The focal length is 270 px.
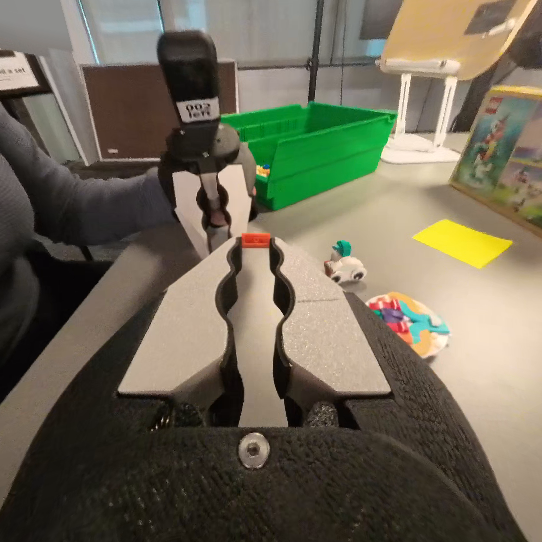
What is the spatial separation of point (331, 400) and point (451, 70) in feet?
2.08

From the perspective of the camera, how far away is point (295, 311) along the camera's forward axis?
0.09 meters

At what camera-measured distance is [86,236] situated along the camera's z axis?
397mm

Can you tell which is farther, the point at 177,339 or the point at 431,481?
the point at 177,339

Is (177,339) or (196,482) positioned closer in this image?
(196,482)

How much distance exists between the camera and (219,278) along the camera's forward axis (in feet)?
0.33

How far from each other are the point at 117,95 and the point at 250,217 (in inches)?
121.06

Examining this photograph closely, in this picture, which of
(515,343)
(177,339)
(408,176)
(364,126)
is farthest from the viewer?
(408,176)

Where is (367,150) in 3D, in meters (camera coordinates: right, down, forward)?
(0.165, -0.210, 0.470)

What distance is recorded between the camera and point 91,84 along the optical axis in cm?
244.1

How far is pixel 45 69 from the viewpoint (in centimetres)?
217.7

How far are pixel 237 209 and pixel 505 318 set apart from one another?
0.25 meters

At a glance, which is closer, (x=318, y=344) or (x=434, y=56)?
(x=318, y=344)

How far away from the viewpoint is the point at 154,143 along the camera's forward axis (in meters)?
2.68

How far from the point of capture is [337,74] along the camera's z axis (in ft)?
8.18

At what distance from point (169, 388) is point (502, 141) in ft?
1.67

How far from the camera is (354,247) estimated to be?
0.33 metres

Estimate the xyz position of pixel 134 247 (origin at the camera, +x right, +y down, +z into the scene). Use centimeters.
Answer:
(-17.7, -3.1, 33.1)

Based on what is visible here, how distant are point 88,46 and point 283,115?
3131mm

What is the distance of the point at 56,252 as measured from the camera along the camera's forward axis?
57.24 inches

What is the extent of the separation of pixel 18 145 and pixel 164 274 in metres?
0.25

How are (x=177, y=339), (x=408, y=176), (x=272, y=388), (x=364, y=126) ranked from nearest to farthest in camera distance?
(x=177, y=339) < (x=272, y=388) < (x=364, y=126) < (x=408, y=176)

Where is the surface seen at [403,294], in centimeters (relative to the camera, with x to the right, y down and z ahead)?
(11.8, 2.1, 24.8)
